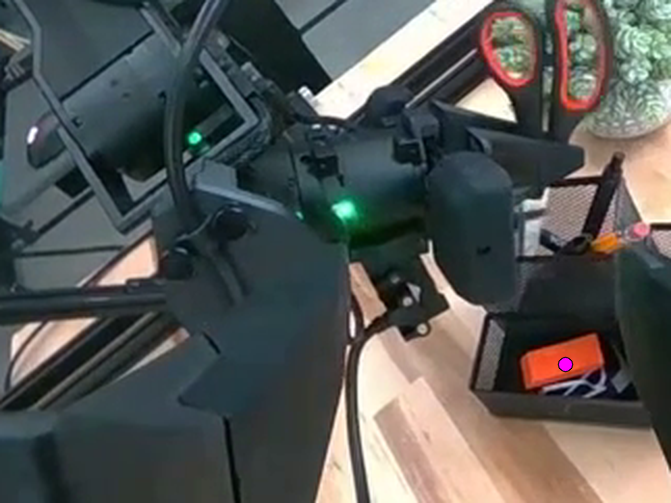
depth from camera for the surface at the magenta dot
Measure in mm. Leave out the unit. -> 396
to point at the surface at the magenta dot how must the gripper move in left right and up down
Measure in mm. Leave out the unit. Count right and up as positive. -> +68, -199
